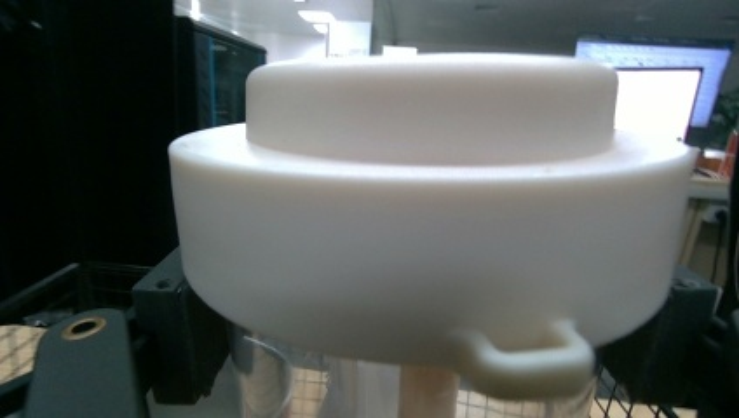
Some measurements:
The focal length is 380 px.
Q: distance from camera to pixel (135, 75)? Give it in cm. No need to be exact.
A: Approximately 113 centimeters.
Q: Work out how far pixel (696, 244) is from the camera's viewpoint. Give it in cm. No need to be exact.
A: Approximately 145 centimeters.
Q: How far is pixel (260, 26) from me, looking through this camera? Give it in cm. No need to be exact.
A: Approximately 361 centimeters.
Q: Determine the distance from pixel (213, 105) to pixel (696, 244). Give it in cm. No need to be exact.
A: Approximately 188 centimeters.
